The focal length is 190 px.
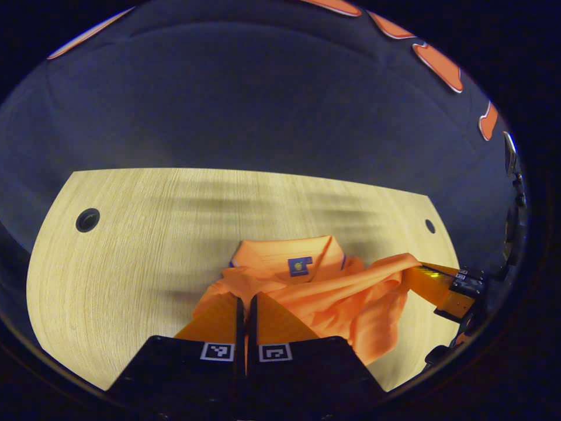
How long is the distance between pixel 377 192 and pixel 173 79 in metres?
0.494

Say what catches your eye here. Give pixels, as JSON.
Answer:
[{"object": "shirt", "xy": [335, 289]}]

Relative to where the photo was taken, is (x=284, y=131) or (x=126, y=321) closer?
(x=126, y=321)

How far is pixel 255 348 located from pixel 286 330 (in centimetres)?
2.4

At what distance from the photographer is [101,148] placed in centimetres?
21.5

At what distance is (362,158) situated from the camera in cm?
33.3

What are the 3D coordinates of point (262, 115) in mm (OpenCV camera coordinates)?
(-20, -157, 239)

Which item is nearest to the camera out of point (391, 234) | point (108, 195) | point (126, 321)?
point (126, 321)

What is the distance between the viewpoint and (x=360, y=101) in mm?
219

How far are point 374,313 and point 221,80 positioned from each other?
0.417 m

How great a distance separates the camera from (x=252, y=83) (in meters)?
0.189

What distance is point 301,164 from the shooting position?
0.343 m

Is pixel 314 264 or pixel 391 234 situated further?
pixel 391 234

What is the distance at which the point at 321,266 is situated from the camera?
0.866 ft

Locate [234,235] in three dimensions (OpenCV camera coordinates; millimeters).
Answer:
(-68, 42, 269)

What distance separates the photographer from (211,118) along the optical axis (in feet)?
0.758

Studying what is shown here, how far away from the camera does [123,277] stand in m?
0.173

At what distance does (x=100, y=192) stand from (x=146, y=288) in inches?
10.01
